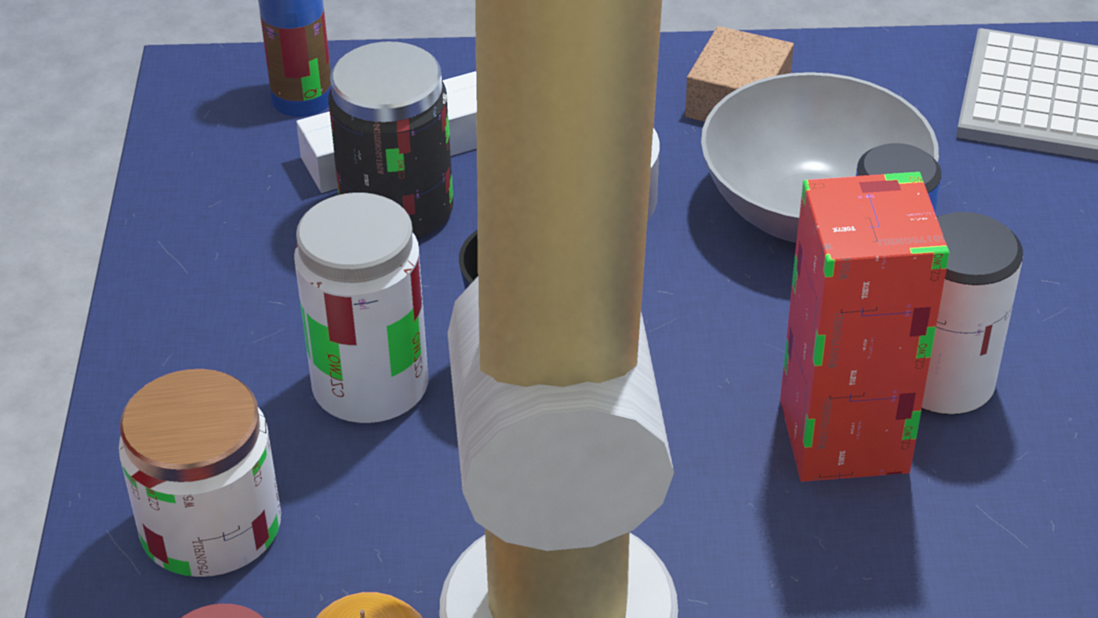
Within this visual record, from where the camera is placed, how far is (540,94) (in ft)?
2.617

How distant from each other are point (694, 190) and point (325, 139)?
0.270 m

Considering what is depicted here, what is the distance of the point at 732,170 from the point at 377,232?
1.084 ft

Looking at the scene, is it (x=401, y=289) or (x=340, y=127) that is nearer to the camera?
(x=401, y=289)

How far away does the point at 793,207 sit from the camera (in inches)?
54.45

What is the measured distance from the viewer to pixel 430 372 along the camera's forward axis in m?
1.272

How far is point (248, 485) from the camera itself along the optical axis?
1110 mm

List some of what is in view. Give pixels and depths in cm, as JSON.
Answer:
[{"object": "jar", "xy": [393, 130], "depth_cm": 129.1}]

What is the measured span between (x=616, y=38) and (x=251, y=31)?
2426mm

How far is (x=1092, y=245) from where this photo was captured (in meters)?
1.357

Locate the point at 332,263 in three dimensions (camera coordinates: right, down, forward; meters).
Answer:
(-0.129, -0.027, 1.145)

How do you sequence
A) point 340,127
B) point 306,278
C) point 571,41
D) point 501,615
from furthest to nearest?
point 340,127 > point 306,278 > point 501,615 > point 571,41

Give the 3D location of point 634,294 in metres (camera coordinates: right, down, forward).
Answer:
(0.040, -0.007, 0.904)

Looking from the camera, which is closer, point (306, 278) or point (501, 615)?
point (501, 615)

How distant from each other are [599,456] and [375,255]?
0.277 m

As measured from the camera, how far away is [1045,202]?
1390 mm

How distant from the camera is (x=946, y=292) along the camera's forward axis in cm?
116.6

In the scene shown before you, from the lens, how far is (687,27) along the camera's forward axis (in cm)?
312.6
